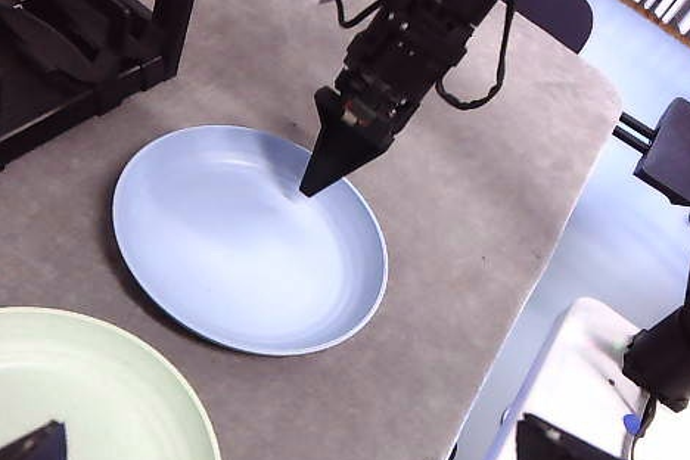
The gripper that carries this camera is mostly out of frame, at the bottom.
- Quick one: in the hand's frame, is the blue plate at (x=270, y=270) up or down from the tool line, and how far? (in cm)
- Down: 7.4 cm
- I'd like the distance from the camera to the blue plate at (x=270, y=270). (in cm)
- ~48.3 cm
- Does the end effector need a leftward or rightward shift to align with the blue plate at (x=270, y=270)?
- Left
